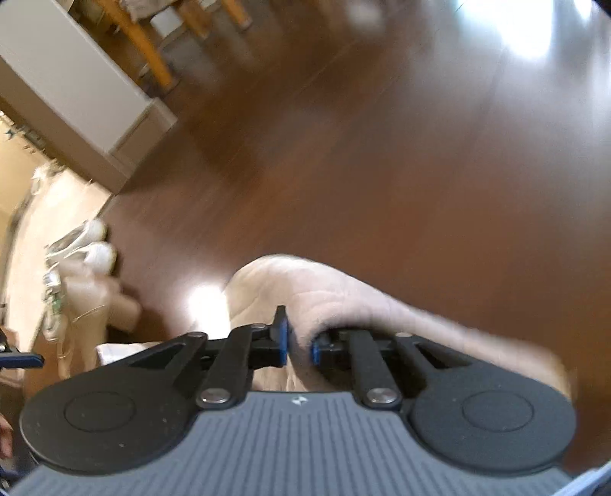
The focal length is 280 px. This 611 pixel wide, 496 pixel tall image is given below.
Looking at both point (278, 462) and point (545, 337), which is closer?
point (278, 462)

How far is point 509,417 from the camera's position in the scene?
0.045m

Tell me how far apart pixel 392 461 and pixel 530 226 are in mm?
212

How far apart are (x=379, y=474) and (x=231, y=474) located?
0.027 meters

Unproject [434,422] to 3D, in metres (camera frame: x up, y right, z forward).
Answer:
(-0.035, 0.027, 0.050)

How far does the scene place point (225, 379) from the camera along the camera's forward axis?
0.066m

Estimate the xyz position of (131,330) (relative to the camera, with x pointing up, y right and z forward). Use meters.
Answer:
(-0.082, -0.208, 0.278)

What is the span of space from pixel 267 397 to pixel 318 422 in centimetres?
1.5

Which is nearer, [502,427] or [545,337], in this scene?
[502,427]

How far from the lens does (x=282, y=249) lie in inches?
9.80

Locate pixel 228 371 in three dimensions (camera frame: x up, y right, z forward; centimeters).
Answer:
(-2.9, -2.2, 7.0)

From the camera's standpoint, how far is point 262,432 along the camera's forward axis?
0.167ft

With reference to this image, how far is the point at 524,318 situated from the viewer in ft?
0.483

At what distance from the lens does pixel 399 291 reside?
19.3 cm

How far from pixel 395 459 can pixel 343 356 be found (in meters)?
0.050

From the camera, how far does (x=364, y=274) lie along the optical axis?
0.686 ft

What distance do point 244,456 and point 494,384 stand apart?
0.061 m

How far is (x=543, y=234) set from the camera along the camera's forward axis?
0.536 ft

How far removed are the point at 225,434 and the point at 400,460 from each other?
0.118ft

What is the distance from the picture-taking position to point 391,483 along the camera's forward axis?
37 millimetres
